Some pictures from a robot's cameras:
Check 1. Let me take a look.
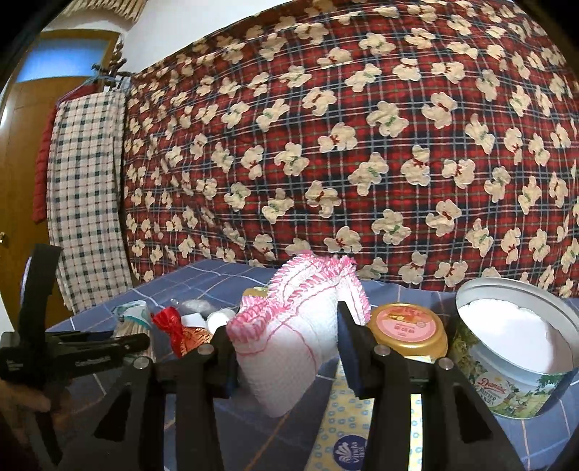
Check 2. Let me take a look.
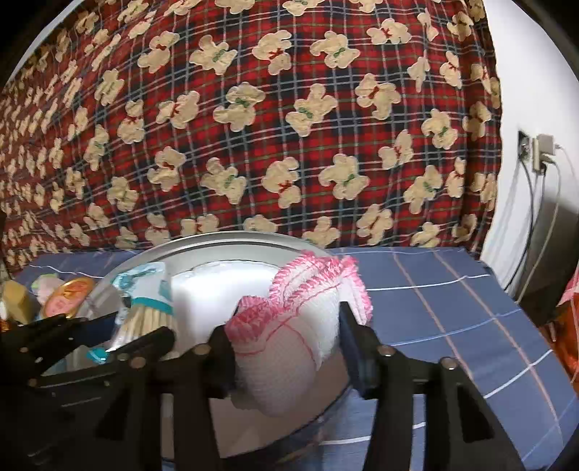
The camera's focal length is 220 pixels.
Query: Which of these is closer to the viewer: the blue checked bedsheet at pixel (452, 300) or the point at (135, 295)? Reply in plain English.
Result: Looks like the point at (135, 295).
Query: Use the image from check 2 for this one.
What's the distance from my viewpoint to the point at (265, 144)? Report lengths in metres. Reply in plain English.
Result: The point at (265, 144) sits about 0.303 m away.
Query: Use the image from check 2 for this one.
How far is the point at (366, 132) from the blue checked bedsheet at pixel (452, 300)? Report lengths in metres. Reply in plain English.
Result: They're about 0.270 m apart.
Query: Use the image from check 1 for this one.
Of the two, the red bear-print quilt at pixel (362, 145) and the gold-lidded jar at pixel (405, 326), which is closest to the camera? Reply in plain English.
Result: It's the gold-lidded jar.
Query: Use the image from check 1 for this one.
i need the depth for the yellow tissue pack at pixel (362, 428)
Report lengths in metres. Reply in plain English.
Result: Looks like 0.109 m.
